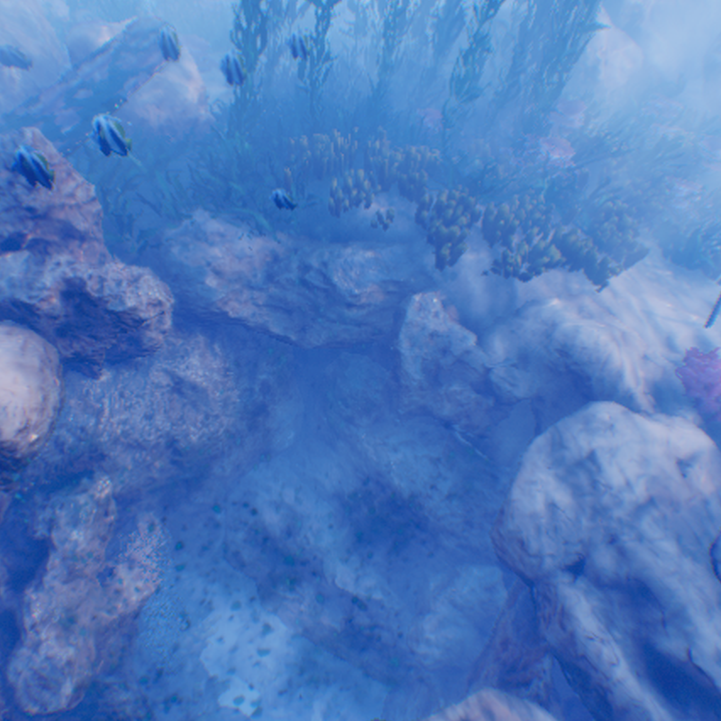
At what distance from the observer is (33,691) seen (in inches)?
272

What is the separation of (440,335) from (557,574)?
14.4 ft

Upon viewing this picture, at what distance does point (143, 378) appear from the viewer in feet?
30.5

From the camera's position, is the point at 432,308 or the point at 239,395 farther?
the point at 239,395

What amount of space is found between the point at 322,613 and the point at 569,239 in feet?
30.7

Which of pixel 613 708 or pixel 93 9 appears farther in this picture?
pixel 93 9

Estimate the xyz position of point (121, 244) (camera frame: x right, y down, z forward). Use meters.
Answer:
(-4.55, -2.20, 9.94)

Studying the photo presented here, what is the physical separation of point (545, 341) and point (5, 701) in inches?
384

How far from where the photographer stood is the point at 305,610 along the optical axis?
11831 millimetres

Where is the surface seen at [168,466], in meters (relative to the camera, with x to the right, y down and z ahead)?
(-3.63, 1.98, 9.98)

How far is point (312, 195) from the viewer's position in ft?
35.8

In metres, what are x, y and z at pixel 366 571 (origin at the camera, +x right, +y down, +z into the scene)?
(0.10, 4.72, 12.26)

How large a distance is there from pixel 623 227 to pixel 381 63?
266 inches

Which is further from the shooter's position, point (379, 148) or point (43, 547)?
point (379, 148)

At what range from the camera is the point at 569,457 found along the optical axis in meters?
8.64

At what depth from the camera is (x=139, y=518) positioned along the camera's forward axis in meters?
9.99

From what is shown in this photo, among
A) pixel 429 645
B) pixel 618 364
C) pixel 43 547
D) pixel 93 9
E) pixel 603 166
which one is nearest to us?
pixel 43 547

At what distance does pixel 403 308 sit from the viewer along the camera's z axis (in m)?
10.3

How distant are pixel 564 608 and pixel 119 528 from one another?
25.9 ft

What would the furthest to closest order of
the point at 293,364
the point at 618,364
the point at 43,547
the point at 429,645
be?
the point at 293,364
the point at 429,645
the point at 618,364
the point at 43,547

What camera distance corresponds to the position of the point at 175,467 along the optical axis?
1022cm

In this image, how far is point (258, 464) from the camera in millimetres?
12962

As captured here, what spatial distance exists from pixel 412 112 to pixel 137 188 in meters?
7.98
